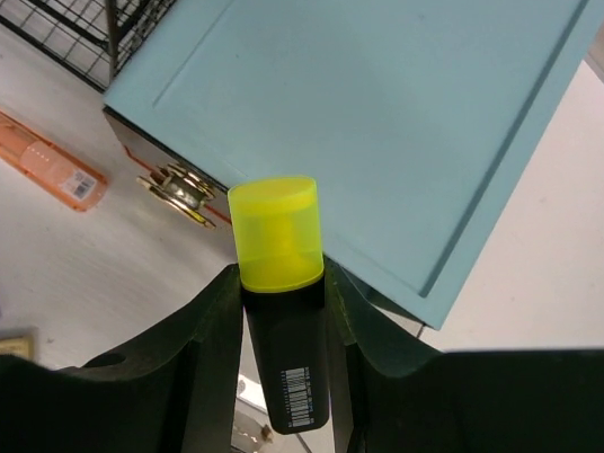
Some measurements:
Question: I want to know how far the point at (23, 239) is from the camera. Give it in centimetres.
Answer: Roughly 27.3 centimetres.

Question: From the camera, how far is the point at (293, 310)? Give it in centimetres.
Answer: Its depth is about 13.0 centimetres.

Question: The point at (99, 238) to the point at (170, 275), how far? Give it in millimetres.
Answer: Roughly 51 millimetres in a straight line.

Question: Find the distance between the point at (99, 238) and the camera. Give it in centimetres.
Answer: 28.7 centimetres from the camera.

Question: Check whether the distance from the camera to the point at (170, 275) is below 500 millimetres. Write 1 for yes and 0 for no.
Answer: 1

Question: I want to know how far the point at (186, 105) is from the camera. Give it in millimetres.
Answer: Roughly 162 millimetres from the viewpoint.

